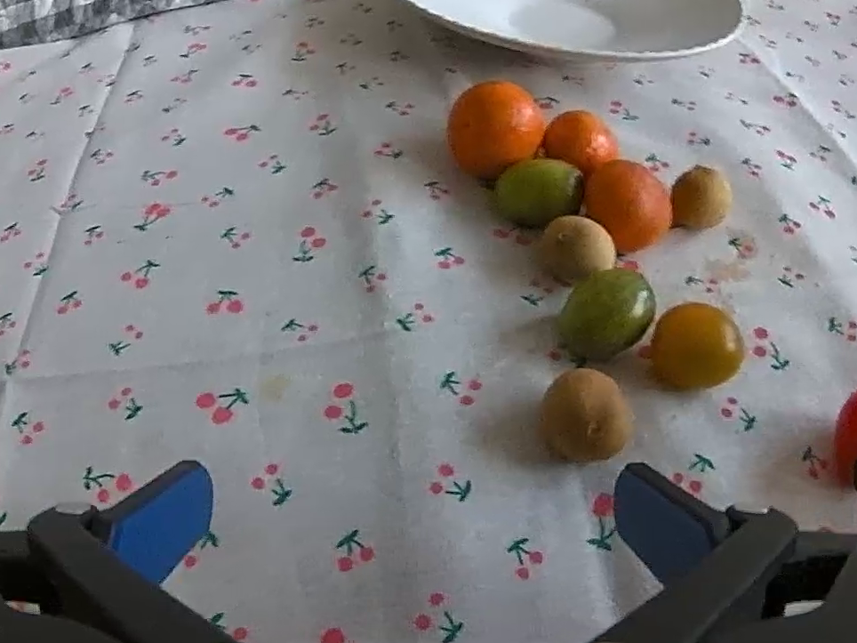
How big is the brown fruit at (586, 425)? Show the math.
Physical size ≈ 2.8 cm
Endpoints: (586, 368), (586, 463)
Size in pixels = 463 − 368 = 95 px
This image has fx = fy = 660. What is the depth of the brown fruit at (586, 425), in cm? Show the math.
Distance = focal length × physical size / size in pixels = 660 × 2.8 / 95 = 19.5 cm
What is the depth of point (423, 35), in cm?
36.9
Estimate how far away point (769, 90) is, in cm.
34.1
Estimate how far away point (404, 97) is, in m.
0.323
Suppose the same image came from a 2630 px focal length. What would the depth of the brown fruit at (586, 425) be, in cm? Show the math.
Distance = focal length × physical size / size in pixels = 2630 × 2.8 / 95 = 77.5 cm
